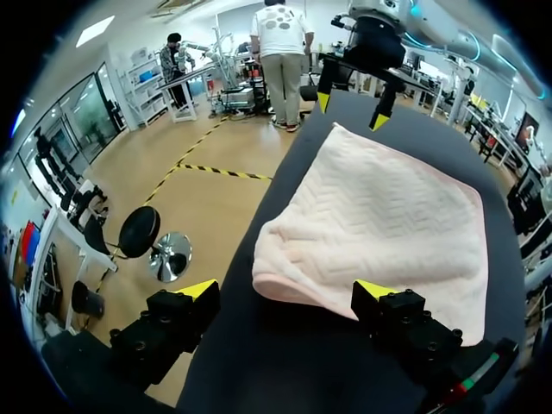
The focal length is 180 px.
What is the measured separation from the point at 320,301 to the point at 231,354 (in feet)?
0.390

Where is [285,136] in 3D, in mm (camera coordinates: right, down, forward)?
(21, -820, 1793)

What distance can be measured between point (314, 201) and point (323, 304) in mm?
147

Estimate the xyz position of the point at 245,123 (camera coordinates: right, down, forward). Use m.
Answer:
(-0.476, -1.128, 2.025)

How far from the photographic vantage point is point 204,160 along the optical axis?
5.383 ft

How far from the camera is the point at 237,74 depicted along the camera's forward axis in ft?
6.840

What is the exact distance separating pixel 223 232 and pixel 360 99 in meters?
1.084

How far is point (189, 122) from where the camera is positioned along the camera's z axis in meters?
2.300

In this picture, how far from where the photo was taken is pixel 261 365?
5.75 inches

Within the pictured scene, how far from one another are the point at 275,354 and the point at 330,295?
0.090 metres

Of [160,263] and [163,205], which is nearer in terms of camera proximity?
[160,263]

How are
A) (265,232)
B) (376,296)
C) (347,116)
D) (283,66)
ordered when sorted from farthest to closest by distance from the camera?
(283,66)
(347,116)
(265,232)
(376,296)

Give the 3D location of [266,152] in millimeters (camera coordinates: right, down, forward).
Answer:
(-167, -589, 1640)

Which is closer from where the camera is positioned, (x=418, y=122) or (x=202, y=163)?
(x=418, y=122)

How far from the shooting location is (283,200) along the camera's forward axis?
10.83 inches

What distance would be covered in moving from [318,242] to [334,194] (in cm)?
9.6

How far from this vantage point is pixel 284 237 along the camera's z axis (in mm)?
189

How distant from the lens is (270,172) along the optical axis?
1471 millimetres

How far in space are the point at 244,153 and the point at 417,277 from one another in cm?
170.9

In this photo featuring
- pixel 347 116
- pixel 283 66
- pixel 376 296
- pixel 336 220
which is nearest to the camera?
pixel 376 296

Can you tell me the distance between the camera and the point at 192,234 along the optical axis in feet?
3.846

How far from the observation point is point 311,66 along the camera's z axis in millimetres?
2831

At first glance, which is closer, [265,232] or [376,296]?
[376,296]
